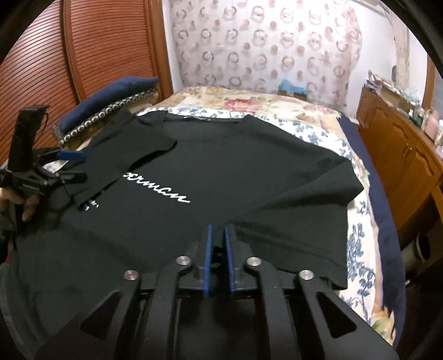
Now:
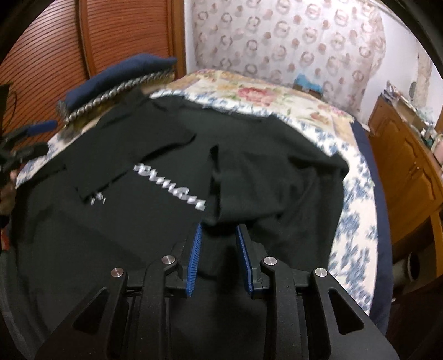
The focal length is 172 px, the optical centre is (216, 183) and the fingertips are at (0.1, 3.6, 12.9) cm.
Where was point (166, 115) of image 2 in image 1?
[151, 128]
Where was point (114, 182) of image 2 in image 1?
[105, 190]
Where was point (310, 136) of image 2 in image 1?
[296, 133]
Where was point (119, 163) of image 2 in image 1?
[109, 174]
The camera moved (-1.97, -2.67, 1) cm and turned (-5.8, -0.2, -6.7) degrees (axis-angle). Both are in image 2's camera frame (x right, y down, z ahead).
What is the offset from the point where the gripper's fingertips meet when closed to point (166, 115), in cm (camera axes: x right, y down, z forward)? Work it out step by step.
Same point in image 1: (151, 128)
Lens distortion: small
Without the rotation = (151, 128) rotated by (5.8, 0.2, 6.7) degrees = (157, 101)
Disparity in y = 101 − 115 = -14 px
Pixels from centre = 101 − 183 = -82 px
Depth = (focal length × move down − pixels from centre × move ahead) / disparity = (172 × (-2.67) − (-82) × 1) / (-14) = (-459.24 − (-82)) / (-14) = -377.24 / (-14) = 26.9 cm
Right of the camera ≈ -8.6 cm
Down from the camera ≈ -11.7 cm
Offset = (right, down, depth) − fingertips = (-8.6, -11.7, 26.9) − (0.1, 3.6, 12.9) = (-8.7, -15.3, 14.0) cm
Would closing now pinch that exact spot? no
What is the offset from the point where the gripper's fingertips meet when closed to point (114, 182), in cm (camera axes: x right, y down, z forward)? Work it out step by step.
Same point in image 1: (105, 190)
Lens distortion: too large to triangulate
Depth ≈ 18.3 cm
Right of the camera ≈ -12.6 cm
Down from the camera ≈ -0.1 cm
Offset = (right, down, depth) − fingertips = (-12.6, -0.1, 18.3) − (0.1, 3.6, 12.9) = (-12.7, -3.7, 5.4) cm
Would closing now pinch that exact spot? no
